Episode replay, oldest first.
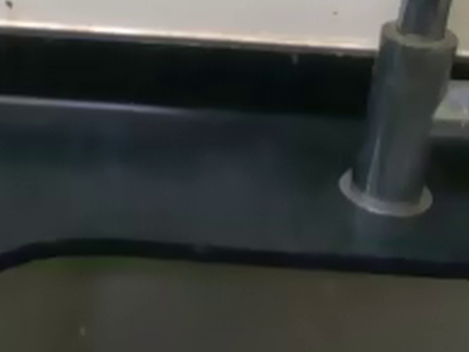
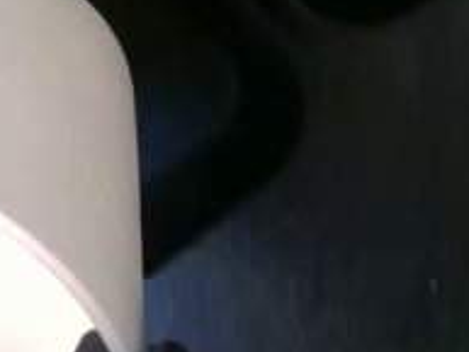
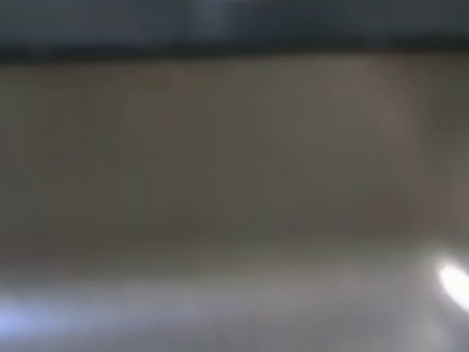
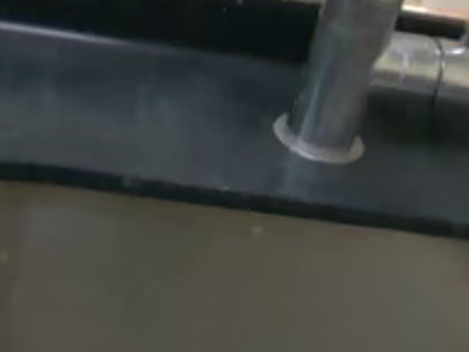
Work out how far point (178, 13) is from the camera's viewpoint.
Looks like 47.6cm.

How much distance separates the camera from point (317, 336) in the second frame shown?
Approximately 22.7cm.

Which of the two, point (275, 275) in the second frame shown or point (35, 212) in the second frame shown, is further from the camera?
Point (275, 275) in the second frame shown.

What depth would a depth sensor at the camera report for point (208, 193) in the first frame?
Point (208, 193) in the first frame sits about 43.0cm away.

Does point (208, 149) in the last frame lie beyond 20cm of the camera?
Yes.

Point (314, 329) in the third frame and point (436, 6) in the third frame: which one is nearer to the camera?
Point (436, 6) in the third frame is the nearer one.

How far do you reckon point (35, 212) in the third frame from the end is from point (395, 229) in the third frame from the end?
roughly 15.9cm

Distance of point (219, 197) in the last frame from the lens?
I'd estimate 38.8cm.

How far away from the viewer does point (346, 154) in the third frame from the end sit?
The camera is 21.8cm from point (346, 154) in the third frame from the end.

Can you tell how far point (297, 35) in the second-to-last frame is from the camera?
Looks like 38.1cm.

